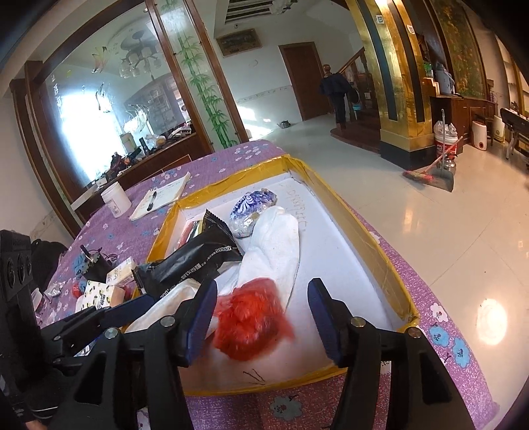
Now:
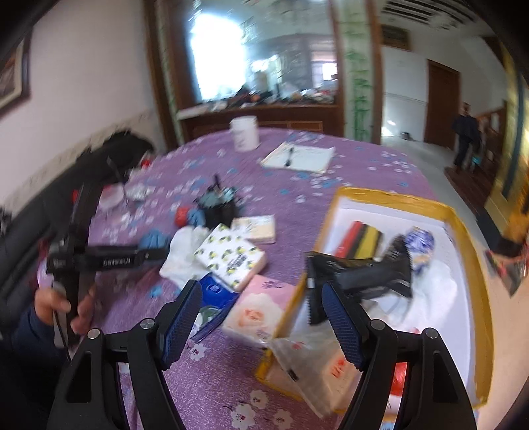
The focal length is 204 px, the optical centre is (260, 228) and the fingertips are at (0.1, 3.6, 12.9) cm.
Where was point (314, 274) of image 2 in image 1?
[142, 283]
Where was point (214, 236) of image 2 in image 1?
[86, 291]
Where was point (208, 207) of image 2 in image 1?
[84, 272]
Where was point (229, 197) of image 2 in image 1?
[96, 257]
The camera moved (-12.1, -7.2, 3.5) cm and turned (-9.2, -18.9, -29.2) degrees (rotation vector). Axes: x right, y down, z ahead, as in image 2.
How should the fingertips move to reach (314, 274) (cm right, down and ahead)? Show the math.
In image 1: (142, 283)
Lens distortion: too large to triangulate
Estimated depth ≈ 19.3 cm
Right of the camera ≈ 5.3 cm
Down from the camera ≈ 4.5 cm
From the fingertips = (right, down, depth) − fingertips = (5.3, 4.5, 19.3) − (0.1, 3.6, 12.9) = (5.2, 0.9, 6.4) cm
Between the fingers? no
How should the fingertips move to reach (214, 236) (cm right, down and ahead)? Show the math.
In image 1: (86, 291)
Lens distortion: too large to triangulate
Estimated depth ≈ 24.4 cm
Right of the camera = (x − centre x) × depth ÷ focal length = (214 − 260) × 24.4 ÷ 204 = -5.5 cm
Down from the camera = (y − centre y) × depth ÷ focal length = (236 − 228) × 24.4 ÷ 204 = 1.0 cm
From the fingertips = (right, down, depth) − fingertips = (-5.5, 1.0, 24.4) − (0.1, 3.6, 12.9) = (-5.6, -2.6, 11.5) cm
Between the fingers? no
